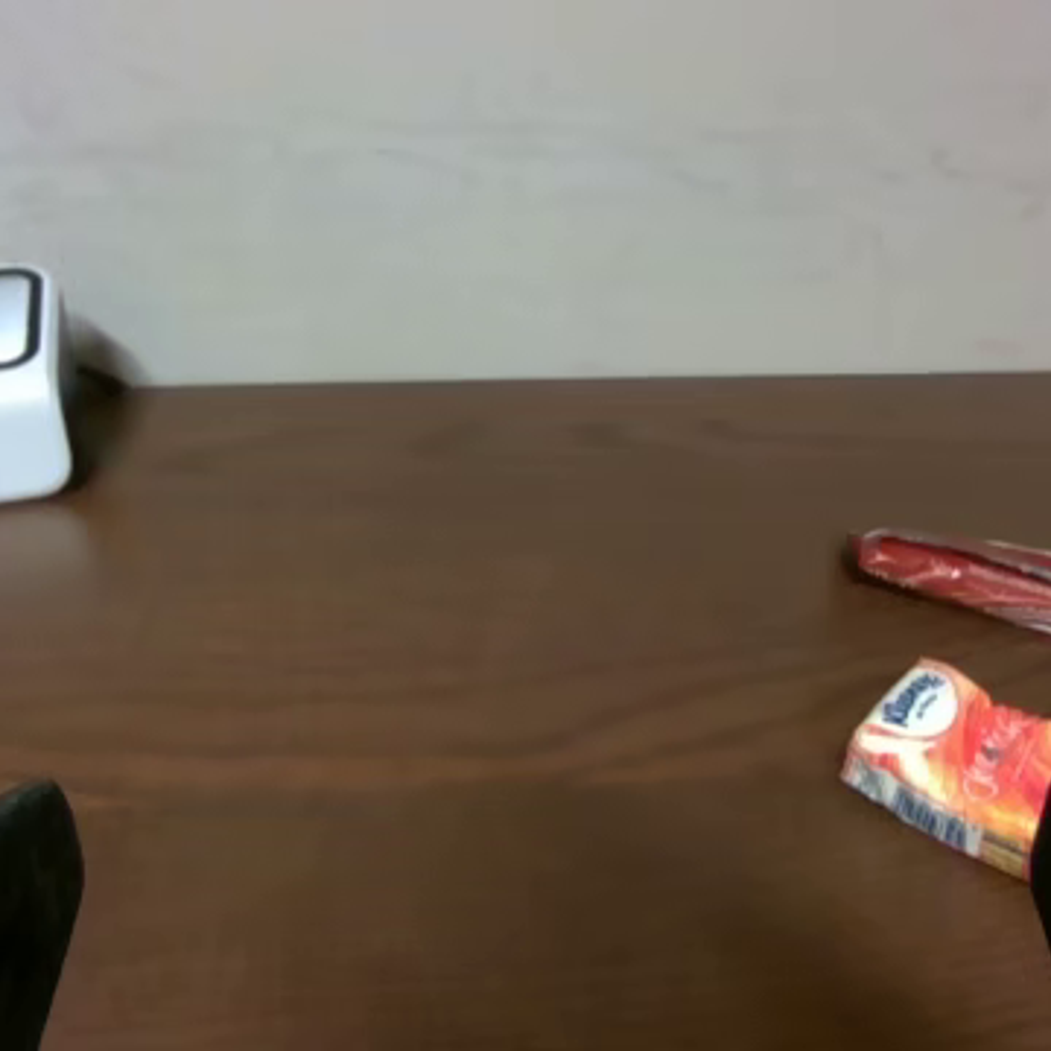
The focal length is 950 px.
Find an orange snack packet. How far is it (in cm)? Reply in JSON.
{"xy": [953, 757], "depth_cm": 30.6}
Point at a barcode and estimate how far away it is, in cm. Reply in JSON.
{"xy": [921, 815], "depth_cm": 30.7}
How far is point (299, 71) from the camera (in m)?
0.519
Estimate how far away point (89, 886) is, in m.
0.286
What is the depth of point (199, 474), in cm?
50.6
